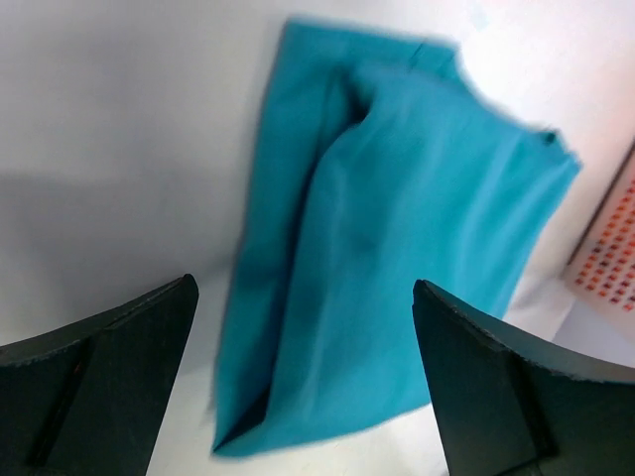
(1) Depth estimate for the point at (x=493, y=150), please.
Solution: 8.5 inches
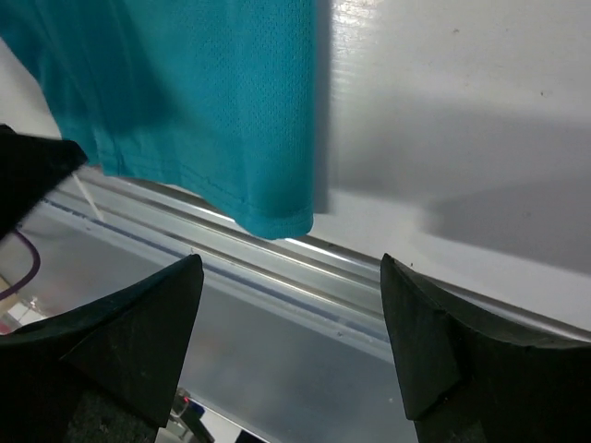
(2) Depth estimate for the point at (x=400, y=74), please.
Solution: 4.7 inches
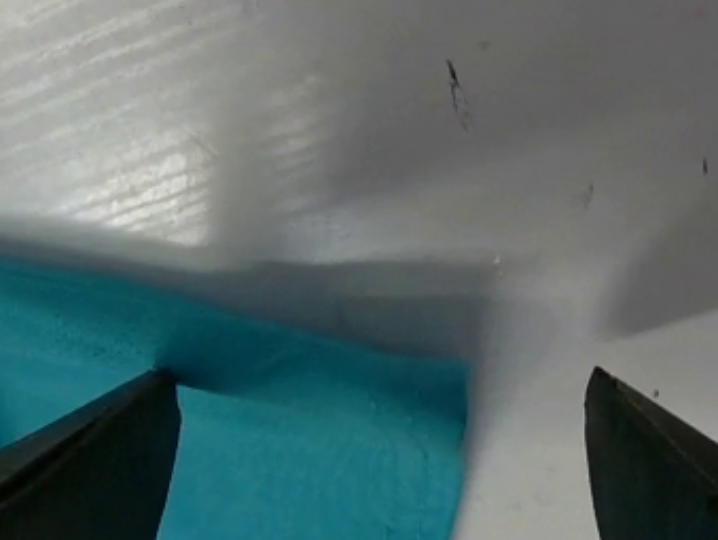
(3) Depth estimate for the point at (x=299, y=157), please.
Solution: 5.4 inches
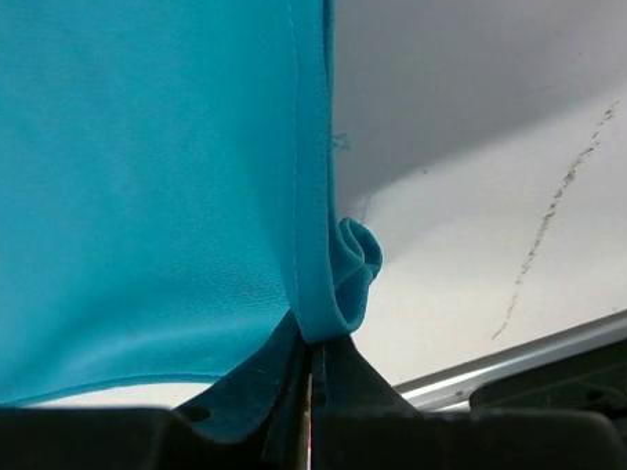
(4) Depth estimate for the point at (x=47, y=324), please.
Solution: 8.6 inches
